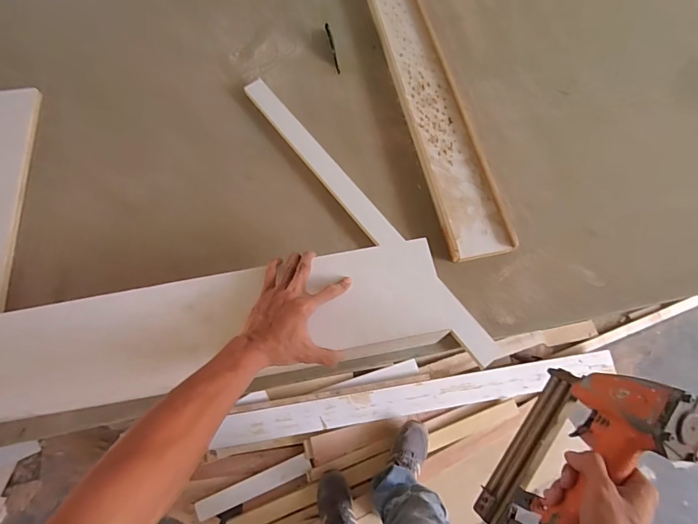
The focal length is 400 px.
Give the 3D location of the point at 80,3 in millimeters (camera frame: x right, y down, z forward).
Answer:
(-657, -633, 974)

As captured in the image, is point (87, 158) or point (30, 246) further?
point (87, 158)

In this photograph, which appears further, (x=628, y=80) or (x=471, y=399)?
(x=471, y=399)

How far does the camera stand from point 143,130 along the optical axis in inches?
32.79

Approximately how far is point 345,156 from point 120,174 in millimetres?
450

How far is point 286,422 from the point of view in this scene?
48.68 inches

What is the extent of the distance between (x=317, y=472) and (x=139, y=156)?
1019 millimetres

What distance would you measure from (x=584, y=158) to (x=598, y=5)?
44.9 cm

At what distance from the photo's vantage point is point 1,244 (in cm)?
72.8

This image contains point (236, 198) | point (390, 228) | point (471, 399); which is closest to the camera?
point (390, 228)

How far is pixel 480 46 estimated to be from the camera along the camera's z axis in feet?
2.974

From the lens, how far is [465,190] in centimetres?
73.2

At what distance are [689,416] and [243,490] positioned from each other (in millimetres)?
1240

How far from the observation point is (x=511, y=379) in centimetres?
128.5

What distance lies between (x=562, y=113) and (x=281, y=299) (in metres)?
0.689

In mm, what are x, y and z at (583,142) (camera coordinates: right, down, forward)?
(450, -228, 764)

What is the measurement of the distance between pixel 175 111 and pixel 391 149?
466mm

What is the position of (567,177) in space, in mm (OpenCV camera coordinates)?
(406, -158, 740)

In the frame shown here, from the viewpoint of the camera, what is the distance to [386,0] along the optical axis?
946mm

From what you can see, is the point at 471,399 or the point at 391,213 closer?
the point at 391,213

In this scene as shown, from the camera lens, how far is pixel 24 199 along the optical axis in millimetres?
768

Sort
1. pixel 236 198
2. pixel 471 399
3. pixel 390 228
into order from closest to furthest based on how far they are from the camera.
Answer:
1. pixel 390 228
2. pixel 236 198
3. pixel 471 399

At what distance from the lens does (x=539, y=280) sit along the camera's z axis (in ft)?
2.268
